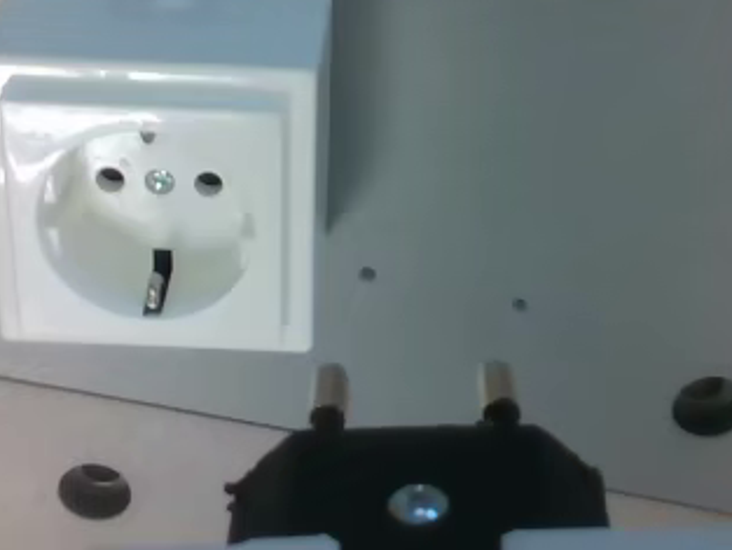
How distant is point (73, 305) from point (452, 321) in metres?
0.096

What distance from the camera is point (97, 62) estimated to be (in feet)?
0.823

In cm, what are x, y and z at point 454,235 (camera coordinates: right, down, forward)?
(2.0, -0.9, 31.6)

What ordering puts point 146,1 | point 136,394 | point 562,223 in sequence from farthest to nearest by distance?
point 136,394
point 562,223
point 146,1

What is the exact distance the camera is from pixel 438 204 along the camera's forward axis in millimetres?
312

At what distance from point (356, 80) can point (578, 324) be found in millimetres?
80

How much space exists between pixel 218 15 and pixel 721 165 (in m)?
0.115

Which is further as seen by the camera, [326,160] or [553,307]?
[553,307]

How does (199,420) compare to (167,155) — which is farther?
(199,420)

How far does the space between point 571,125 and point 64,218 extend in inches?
4.28

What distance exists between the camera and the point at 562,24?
289 mm

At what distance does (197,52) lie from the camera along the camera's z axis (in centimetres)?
25.5

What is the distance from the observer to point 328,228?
316 mm

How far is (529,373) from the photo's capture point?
1.103ft

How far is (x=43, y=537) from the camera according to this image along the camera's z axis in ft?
1.194

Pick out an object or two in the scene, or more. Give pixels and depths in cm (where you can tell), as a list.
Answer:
- white socket (155, 165): 27.2 cm
- black plug (415, 485)

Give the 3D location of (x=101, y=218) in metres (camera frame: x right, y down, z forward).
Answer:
(-0.052, -0.011, 0.277)

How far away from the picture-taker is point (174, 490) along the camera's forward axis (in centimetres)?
35.5
